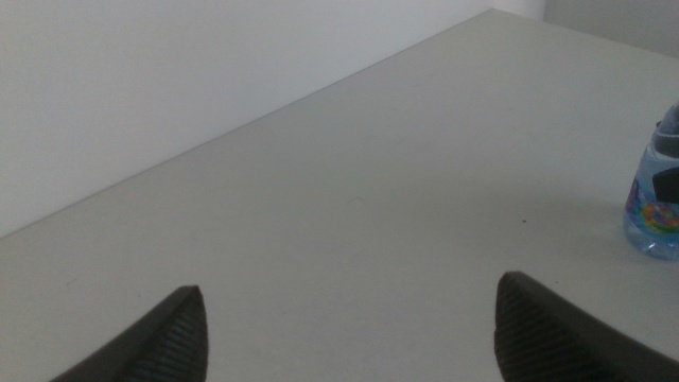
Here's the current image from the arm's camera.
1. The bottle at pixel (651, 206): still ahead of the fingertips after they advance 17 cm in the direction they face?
Yep
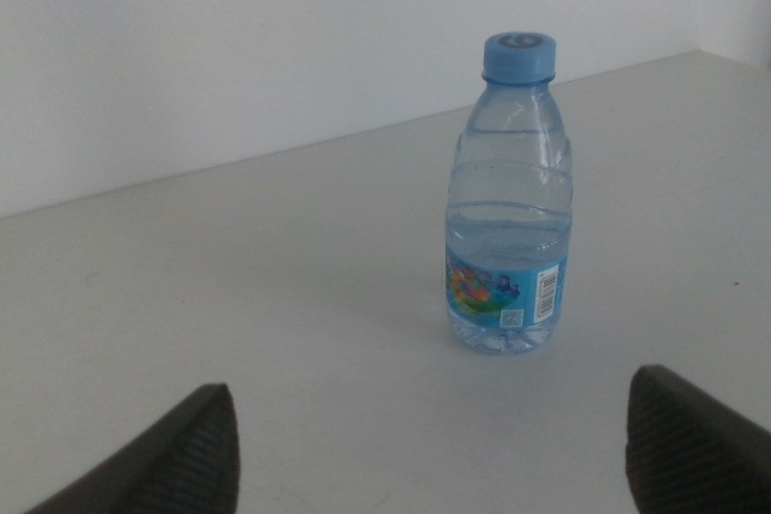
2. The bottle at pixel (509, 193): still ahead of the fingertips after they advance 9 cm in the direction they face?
Yep
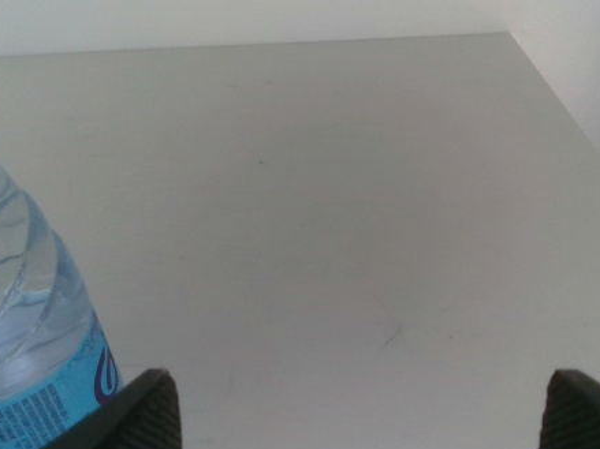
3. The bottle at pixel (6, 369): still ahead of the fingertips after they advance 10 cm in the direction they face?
Nope
